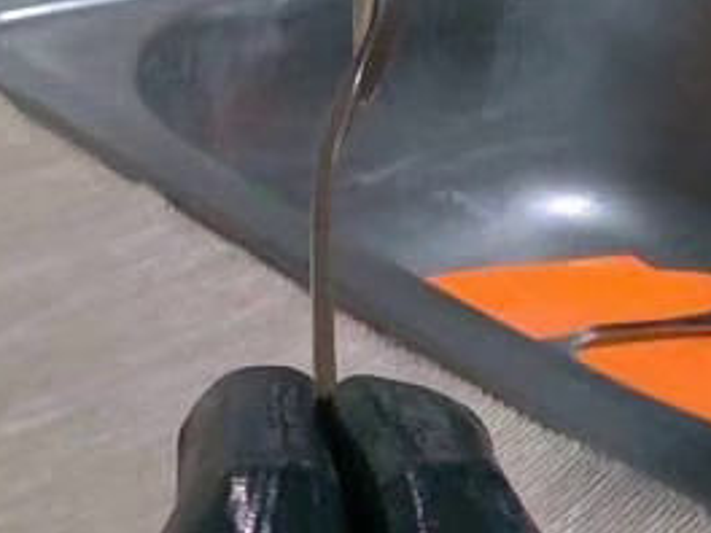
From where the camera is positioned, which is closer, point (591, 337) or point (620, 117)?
point (591, 337)

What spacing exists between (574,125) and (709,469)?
48.7 centimetres

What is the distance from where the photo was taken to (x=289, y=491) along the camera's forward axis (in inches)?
2.83

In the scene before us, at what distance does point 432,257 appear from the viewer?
62.1 cm

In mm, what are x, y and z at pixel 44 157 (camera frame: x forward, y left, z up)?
(320, 95, 33)

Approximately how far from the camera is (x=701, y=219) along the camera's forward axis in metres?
0.71

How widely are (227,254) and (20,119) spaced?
0.331 ft

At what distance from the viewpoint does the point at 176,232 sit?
0.958 feet

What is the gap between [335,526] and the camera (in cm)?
7.1

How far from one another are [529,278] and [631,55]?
21.4 cm

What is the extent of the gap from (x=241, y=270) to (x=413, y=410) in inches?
7.77

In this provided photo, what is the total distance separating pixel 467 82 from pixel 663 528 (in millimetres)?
437

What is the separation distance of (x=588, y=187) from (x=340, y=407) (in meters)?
0.64

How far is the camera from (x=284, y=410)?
87mm

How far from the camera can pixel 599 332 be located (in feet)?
1.67

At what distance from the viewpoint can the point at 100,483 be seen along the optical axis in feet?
0.67

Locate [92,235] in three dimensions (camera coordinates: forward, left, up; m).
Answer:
(0.284, 0.071, 0.008)

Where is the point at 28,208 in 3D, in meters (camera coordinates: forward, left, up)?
(0.292, 0.091, 0.016)

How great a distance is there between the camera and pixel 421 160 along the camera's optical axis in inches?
24.39
